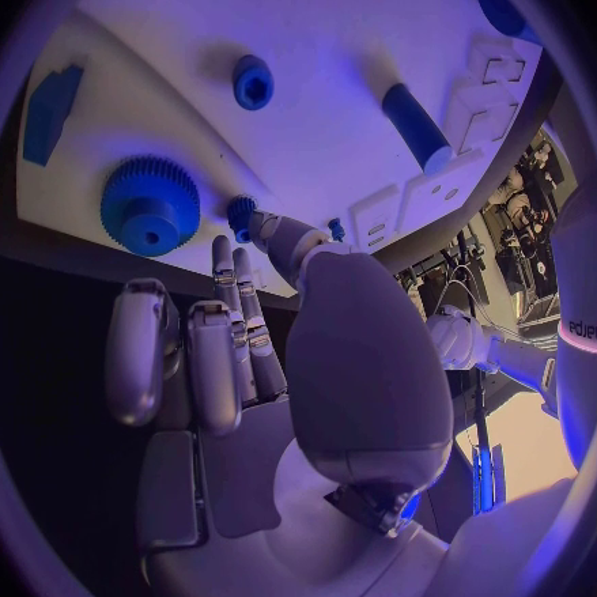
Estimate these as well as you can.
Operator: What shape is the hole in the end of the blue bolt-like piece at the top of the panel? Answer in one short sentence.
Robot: The hole is hexagonal.
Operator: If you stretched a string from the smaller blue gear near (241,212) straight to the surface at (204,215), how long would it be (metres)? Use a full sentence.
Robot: Measured point to point, the smaller blue gear near (241,212) and the surface at (204,215) are 0.030 metres apart.
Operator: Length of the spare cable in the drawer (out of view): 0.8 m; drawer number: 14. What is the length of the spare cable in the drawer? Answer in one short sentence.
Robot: The spare cable is 0.8 m long.
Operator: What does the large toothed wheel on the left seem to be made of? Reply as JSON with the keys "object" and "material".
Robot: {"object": "large toothed wheel", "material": "plastic"}
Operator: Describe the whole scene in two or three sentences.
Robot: A robotic hand reaches toward a pale panel that holds several blue parts, with its thumb and fingers near one of them. Purple-blue light tints much of the view, and the image has a round, wide-angle look. On the right, part of a white robot and a cluttered background with cables can be seen.
